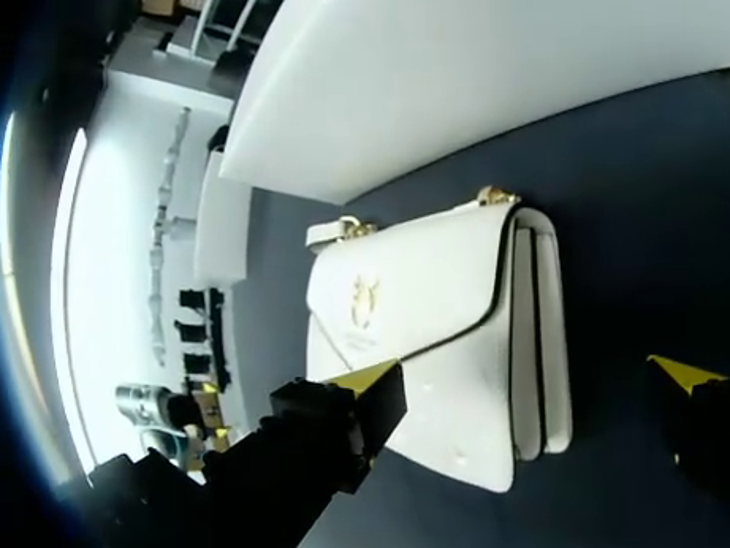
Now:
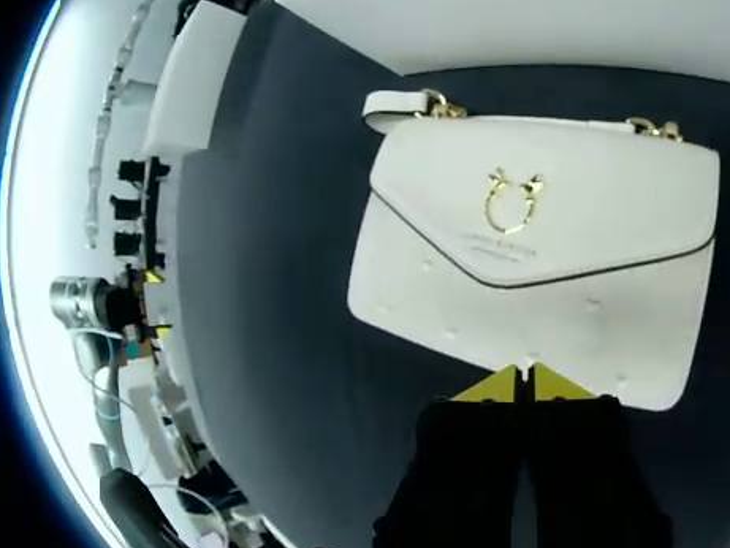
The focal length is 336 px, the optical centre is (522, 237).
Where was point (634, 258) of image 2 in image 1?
[435, 338]
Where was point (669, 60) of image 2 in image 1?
[504, 117]
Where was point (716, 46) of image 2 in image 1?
[525, 80]
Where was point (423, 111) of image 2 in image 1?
[342, 236]
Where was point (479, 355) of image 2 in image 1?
hidden
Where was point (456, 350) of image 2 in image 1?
hidden
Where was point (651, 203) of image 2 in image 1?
[444, 280]
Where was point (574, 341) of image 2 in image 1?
[420, 418]
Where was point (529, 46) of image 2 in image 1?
[395, 158]
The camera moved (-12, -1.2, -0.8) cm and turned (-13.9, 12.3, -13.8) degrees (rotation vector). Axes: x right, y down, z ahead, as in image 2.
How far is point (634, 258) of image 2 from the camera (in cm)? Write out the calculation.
Same point in image 1: (435, 338)
Lens distortion: small
Corrected for the turn = (435, 338) rotated by (13.9, -12.3, 13.8) degrees = (344, 226)
Parallax in x = 344 - 634 = -290 px
Pixels from centre = 344 - 522 = -178 px
Depth = (focal length * move right - pixels from centre * move ahead) / parallax = (336 * (-12) - (-178) * (-0.8)) / (-290) = (-4032 - 142.4) / (-290) = -4174.4 / (-290) = 14.4 cm
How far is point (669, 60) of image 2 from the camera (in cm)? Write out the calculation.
Same point in image 1: (504, 117)
Lens distortion: too large to triangulate
Estimated depth ~ 17.7 cm
